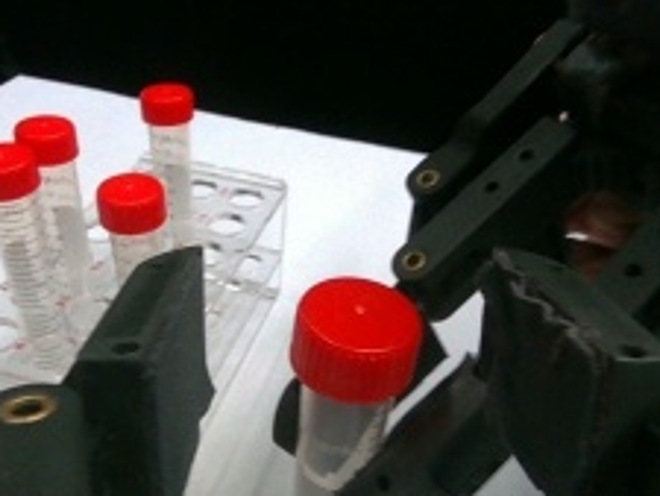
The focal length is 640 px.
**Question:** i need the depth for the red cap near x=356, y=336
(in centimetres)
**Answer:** about 9.9 centimetres

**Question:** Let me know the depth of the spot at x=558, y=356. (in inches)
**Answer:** about 3.1 inches

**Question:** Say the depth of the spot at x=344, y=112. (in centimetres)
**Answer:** about 96.0 centimetres

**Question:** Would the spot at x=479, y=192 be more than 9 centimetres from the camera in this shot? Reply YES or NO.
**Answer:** YES

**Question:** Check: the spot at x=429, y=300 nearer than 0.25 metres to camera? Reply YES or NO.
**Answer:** YES

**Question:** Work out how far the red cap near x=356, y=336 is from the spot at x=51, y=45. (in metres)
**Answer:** about 1.298 metres

